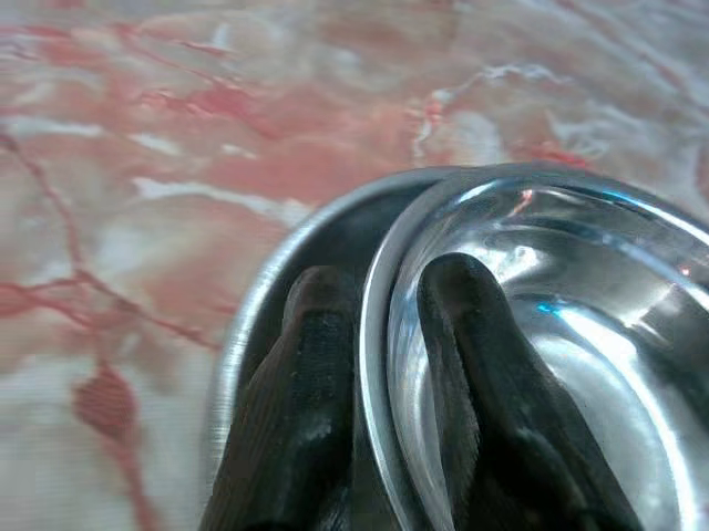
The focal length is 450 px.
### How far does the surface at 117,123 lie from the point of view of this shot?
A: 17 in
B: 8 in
B

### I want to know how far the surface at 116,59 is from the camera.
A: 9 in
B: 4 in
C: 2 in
A

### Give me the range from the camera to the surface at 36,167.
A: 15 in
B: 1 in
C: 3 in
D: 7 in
D

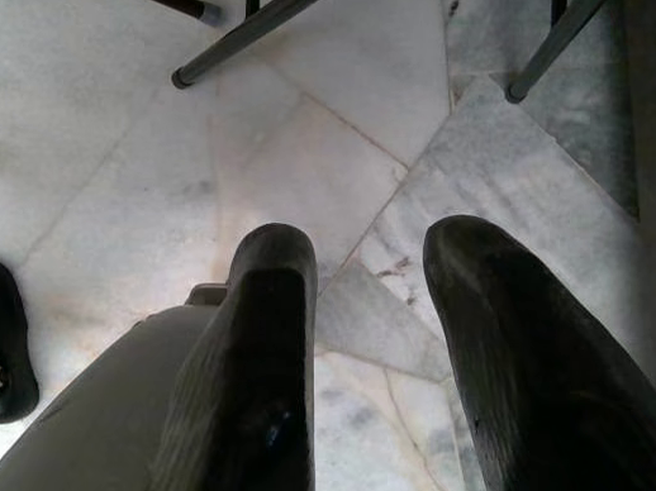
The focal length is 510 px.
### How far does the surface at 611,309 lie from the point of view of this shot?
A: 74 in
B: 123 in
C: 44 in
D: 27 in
D

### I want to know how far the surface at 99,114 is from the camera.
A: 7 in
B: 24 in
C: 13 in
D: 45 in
B

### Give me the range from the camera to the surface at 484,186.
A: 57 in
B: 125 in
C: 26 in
C

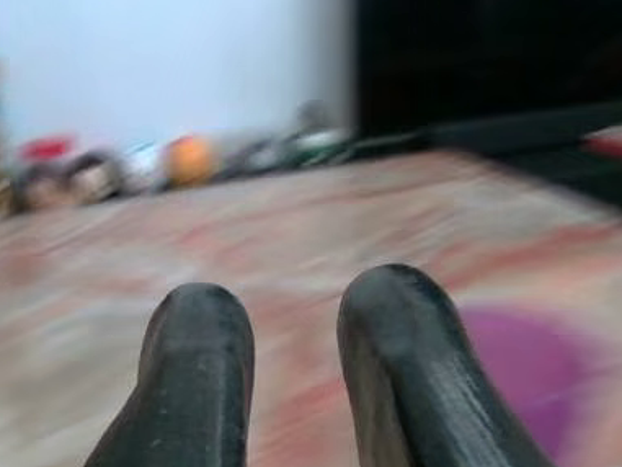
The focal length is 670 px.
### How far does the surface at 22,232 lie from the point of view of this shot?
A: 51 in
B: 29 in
B

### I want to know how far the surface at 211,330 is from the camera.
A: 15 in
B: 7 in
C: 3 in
C

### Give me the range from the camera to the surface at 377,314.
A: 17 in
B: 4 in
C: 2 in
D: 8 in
B

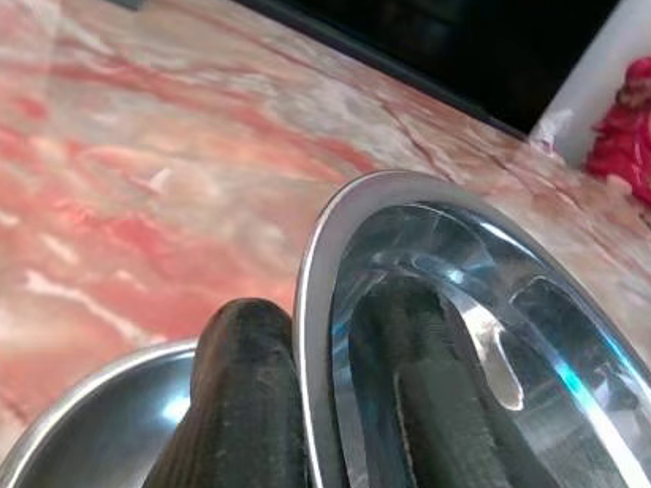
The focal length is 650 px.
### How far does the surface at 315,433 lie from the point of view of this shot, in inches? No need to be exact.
3 in

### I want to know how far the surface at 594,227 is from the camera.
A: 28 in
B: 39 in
A

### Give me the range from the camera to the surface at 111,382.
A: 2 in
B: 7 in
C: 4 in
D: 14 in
B

